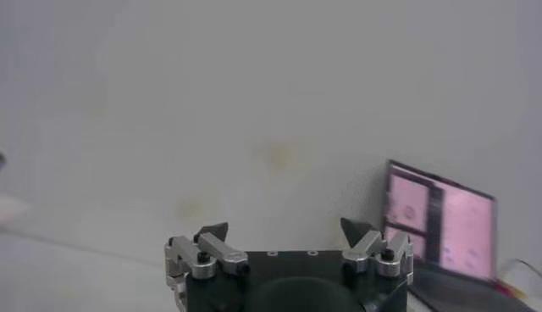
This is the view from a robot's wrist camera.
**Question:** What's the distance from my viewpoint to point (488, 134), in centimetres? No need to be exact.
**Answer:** 82 centimetres.

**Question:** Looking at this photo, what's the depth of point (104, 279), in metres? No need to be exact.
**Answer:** 0.52 metres.

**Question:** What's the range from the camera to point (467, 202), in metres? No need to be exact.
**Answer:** 0.77 metres.

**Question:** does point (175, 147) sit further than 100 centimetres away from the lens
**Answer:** Nope.

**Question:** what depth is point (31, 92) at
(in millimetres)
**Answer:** 564 millimetres.

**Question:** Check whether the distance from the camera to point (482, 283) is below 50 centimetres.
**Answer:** Nope.

